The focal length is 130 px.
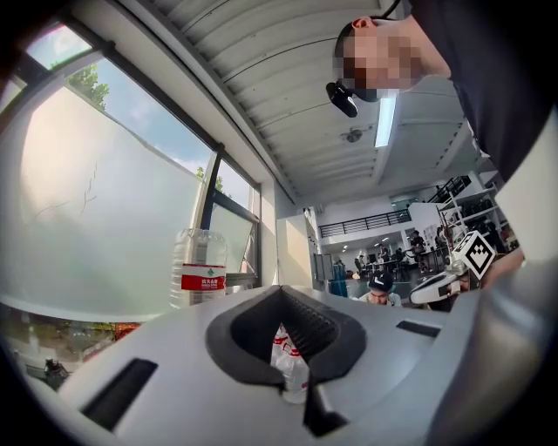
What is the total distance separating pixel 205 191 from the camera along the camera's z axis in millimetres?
1107

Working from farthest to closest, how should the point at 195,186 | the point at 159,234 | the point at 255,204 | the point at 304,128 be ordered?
1. the point at 255,204
2. the point at 304,128
3. the point at 195,186
4. the point at 159,234

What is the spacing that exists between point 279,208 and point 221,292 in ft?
5.55

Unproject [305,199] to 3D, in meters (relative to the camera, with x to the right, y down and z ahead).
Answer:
(0.645, -0.511, 3.021)

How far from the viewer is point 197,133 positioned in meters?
1.10

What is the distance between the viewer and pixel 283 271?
154.5 centimetres

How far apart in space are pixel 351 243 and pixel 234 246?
617.2 centimetres

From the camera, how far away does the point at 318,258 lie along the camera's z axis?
1.93m

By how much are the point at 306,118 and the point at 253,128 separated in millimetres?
681

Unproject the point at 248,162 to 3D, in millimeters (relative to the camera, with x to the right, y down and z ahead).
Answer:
(-414, -821, 1707)

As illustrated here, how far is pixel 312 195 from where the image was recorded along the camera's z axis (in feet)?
9.70

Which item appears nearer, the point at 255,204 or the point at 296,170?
the point at 255,204

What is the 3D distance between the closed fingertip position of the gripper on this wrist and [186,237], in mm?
517

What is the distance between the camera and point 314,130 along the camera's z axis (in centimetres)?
154.8

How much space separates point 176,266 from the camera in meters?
0.43

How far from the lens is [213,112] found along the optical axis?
3.300 feet

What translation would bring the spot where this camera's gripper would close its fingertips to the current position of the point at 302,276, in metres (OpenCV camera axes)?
(0.267, 0.576, 1.316)

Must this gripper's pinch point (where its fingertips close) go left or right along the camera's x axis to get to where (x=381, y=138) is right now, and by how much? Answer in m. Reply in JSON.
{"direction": "right", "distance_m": 1.236}

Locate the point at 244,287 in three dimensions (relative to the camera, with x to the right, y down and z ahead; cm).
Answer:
(-44.0, 86.3, 160.1)

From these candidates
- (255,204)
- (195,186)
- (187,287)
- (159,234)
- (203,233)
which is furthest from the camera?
(255,204)

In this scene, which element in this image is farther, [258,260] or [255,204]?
[255,204]

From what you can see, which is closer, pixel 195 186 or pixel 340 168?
pixel 195 186

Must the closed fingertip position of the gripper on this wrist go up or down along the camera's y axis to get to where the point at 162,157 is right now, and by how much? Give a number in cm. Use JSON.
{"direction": "up", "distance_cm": 56.7}

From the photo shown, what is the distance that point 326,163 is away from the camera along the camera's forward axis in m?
2.13

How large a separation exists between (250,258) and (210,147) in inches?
57.42

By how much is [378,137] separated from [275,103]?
1.28 meters

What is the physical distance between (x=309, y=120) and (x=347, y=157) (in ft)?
3.19
